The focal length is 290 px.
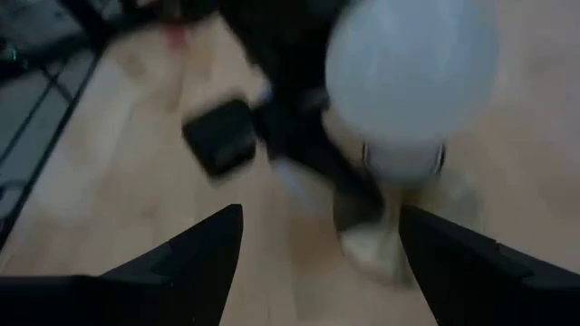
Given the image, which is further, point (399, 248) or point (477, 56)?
point (399, 248)

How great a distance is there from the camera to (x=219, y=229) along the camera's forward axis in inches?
3.26

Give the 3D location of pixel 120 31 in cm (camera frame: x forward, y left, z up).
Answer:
(58.4, 34.4, 26.7)

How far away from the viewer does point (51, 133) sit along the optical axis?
455mm

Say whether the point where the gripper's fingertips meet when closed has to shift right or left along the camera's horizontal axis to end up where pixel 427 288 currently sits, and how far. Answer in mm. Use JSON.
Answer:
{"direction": "right", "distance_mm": 30}

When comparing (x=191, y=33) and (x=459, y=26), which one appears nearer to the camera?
(x=459, y=26)

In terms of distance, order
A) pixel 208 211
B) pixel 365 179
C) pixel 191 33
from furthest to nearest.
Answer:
1. pixel 191 33
2. pixel 208 211
3. pixel 365 179

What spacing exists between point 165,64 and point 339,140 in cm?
34.4

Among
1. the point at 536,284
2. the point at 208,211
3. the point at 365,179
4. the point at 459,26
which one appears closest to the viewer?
the point at 536,284

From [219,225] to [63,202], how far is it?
1.192ft

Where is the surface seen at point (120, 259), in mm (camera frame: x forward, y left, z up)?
(270, 158, -88)

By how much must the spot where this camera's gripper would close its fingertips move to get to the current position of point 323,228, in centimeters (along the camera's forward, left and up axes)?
(11.6, -1.4, -3.1)

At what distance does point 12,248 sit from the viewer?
328 mm

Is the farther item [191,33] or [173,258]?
[191,33]

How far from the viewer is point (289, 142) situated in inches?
6.81

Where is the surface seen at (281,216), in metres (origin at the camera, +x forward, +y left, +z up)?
(0.243, 0.008, -0.043)

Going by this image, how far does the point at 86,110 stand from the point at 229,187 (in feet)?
1.136

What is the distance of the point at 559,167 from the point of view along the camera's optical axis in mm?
198

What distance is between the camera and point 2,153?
45.3 centimetres

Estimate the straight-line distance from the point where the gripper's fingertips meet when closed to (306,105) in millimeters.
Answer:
92

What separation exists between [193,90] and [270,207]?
231mm

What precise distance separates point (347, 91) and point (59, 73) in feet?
2.322

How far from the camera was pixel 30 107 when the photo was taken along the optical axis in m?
0.533

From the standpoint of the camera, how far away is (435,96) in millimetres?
98

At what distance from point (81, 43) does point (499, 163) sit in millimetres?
738

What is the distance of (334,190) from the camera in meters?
0.185

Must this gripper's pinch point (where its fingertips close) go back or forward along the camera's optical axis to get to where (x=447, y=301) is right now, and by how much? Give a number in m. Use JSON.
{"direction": "back", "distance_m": 0.032}
